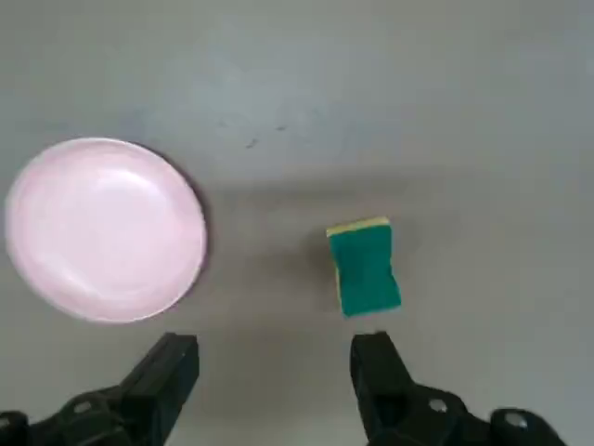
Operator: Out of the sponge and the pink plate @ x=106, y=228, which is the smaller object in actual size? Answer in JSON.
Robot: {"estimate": "sponge"}
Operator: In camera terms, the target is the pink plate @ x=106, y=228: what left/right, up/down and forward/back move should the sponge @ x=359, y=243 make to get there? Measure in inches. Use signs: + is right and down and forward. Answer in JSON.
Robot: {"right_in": -11.0, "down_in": -0.7, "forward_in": 0.1}
